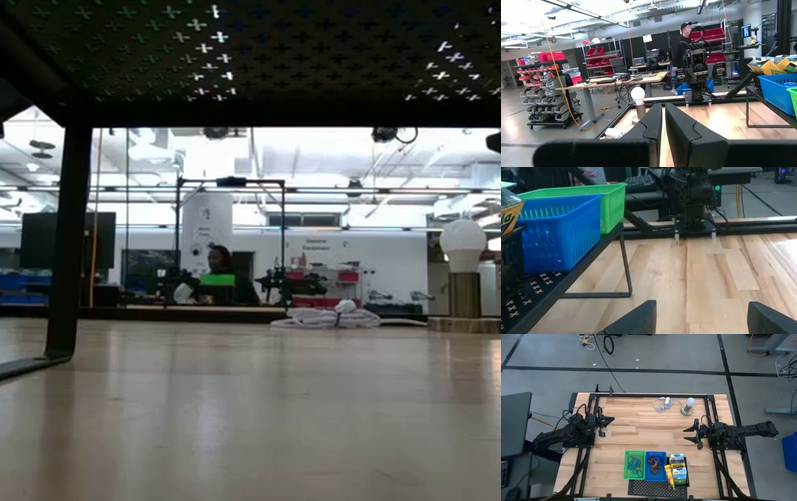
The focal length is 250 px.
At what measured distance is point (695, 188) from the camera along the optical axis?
665 millimetres

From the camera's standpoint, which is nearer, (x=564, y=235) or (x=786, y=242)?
(x=564, y=235)

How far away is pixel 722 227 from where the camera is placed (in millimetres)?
732

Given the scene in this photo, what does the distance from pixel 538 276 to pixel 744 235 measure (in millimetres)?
597

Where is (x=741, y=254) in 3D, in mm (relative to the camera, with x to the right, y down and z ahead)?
(224, 11, 575)

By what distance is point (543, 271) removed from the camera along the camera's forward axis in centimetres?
25.0

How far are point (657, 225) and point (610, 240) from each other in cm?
45.2

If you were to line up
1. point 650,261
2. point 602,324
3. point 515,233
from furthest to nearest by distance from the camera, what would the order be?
point 650,261 > point 602,324 > point 515,233

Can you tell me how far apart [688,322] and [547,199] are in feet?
0.843

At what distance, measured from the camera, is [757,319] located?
0.088 meters

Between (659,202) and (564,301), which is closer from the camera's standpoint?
(564,301)

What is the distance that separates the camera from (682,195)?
0.696 metres

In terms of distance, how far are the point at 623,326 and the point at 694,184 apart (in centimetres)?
63.4

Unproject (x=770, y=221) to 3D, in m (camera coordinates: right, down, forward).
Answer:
(0.385, -0.093, 0.740)

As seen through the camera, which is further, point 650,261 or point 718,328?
point 650,261

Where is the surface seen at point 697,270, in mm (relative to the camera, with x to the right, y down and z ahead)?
(104, 43, 523)

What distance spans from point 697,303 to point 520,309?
280mm

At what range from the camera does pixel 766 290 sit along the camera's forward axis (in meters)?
0.418

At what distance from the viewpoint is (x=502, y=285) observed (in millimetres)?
207

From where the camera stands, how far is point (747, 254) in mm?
576

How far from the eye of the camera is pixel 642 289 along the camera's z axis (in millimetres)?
476

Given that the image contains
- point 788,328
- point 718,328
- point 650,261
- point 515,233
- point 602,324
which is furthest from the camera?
point 650,261

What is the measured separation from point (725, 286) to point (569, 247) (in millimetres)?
309
